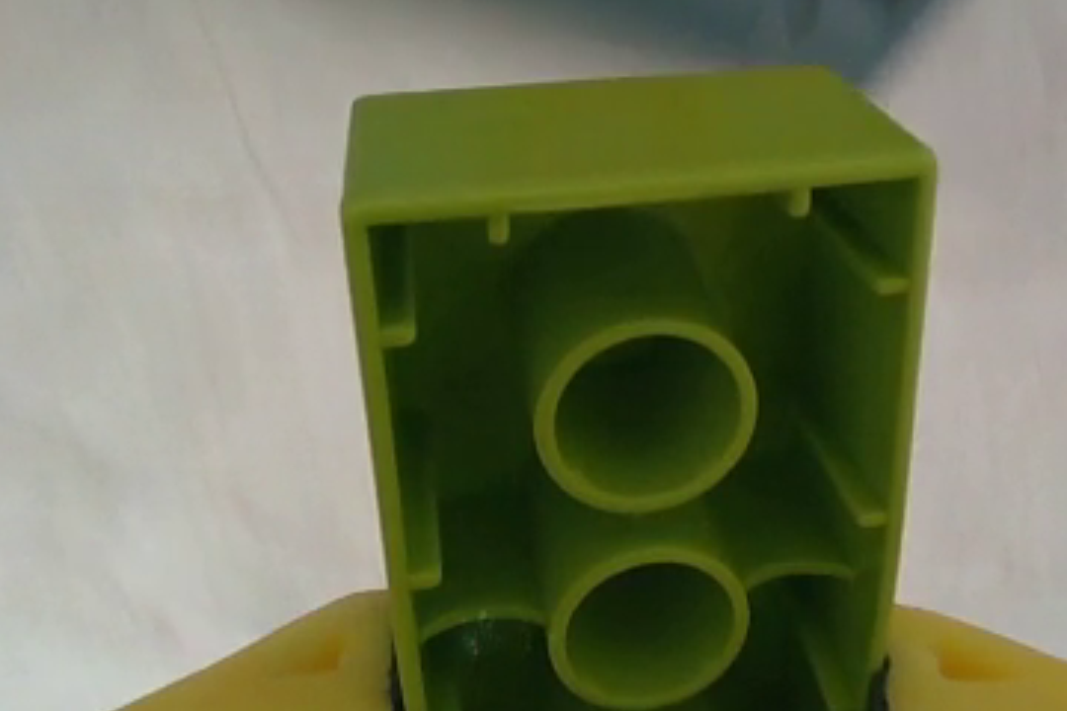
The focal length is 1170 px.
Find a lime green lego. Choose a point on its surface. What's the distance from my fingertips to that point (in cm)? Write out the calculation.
Where the fingertips would meet: pixel (644, 675), depth ≈ 9.3 cm
Lime green lego: pixel (641, 288), depth ≈ 7.1 cm
Forward = object depth - fingertip depth = 7.1 - 9.3 = -2.2 cm
Right of the fingertips ≈ 0.0 cm
Down from the fingertips ≈ -3.2 cm
Straight-line distance = √(forward² + right² + down²) = √((-2.2)² + 0.0² + (-3.2)²) = 3.9 cm
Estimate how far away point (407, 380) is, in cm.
7.9
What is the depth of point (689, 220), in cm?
7.9
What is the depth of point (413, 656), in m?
0.070
